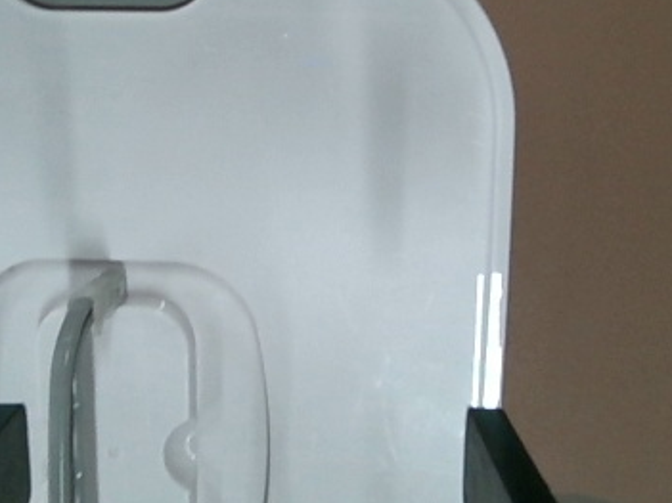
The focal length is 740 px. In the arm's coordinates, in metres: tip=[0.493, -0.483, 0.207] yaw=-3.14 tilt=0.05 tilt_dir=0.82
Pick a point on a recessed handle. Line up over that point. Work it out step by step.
Recessed handle: at (75, 427)
Going straight down, the gripper lands at: (265, 347)
Gap right in the image: about -0.060 m
Gap up in the image: about -0.025 m
Image right, in the arm's axes = (cos(yaw), sin(yaw)) = (cos(-3.14), sin(-3.14)) = (-1.000, -0.002)
Image up, in the arm's axes = (-sin(yaw), cos(yaw)) = (0.002, -1.000)
Move = gap right * image right + gap up * image up = -0.060 * (-1.000, -0.002) + (-0.025) * (0.002, -1.000) = (0.060, 0.025) m
Target = tip + move = (0.493, -0.483) + (0.060, 0.025) = (0.553, -0.458) m
Distance to move = sqrt(0.060^2 + 0.025^2) = 0.065 m
Already lined up (within 0.02 m)? 0.065 >= 0.02, so no
